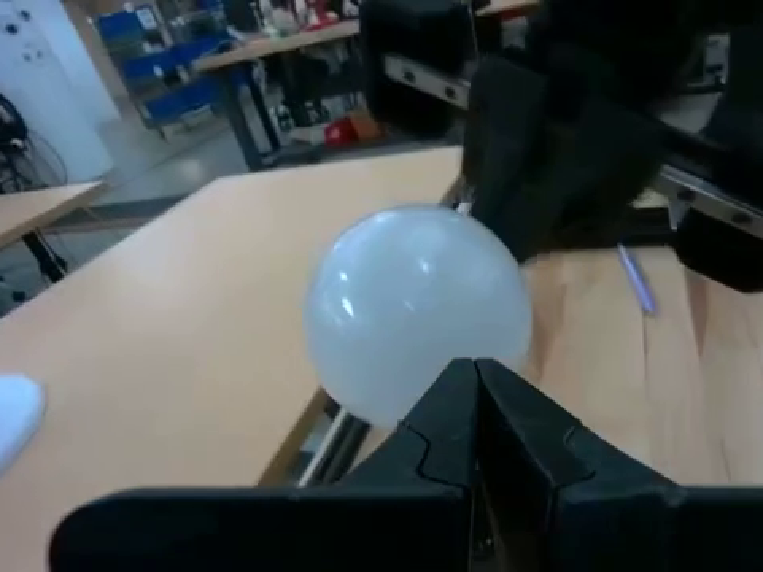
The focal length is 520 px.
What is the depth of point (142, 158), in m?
4.750
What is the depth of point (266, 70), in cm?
311.6
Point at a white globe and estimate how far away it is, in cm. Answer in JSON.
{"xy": [417, 301], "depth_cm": 13.7}
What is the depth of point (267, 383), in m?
0.557
